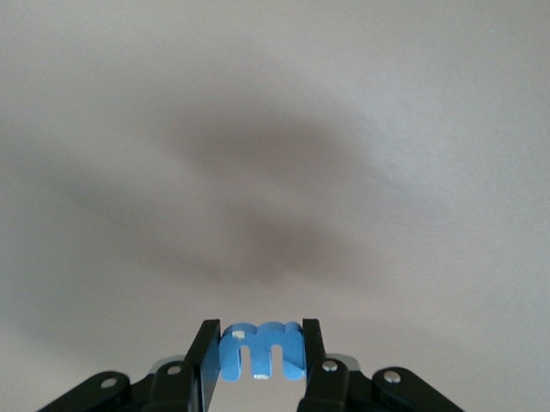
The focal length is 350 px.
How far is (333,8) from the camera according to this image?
0.198 m

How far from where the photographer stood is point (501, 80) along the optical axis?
19.4cm

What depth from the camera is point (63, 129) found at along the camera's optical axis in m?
0.231

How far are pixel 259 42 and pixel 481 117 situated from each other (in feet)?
0.444

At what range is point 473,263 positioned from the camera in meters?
0.216

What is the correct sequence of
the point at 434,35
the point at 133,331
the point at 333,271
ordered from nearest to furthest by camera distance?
the point at 434,35, the point at 333,271, the point at 133,331

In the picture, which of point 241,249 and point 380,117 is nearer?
point 380,117

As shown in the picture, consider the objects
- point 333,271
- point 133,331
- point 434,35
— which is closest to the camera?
point 434,35

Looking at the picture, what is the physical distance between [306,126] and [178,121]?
8.0 cm

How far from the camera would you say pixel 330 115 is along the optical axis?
8.24 inches

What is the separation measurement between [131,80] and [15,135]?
0.090 metres

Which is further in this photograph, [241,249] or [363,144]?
[241,249]

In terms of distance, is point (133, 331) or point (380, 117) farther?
point (133, 331)

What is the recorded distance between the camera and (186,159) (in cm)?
22.5

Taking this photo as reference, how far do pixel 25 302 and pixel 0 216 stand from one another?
2.60 inches

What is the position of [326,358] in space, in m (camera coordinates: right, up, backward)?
(0.018, -0.052, -0.119)

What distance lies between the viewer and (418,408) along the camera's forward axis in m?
0.092

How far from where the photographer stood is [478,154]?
20.3 centimetres

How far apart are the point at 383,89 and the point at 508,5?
77mm

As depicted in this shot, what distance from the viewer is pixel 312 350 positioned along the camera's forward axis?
12.8 centimetres

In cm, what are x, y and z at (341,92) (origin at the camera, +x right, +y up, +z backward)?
(3.9, 6.7, -20.6)

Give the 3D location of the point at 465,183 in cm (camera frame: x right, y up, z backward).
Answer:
(11.4, 1.4, -20.7)

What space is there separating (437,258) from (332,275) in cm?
6.7
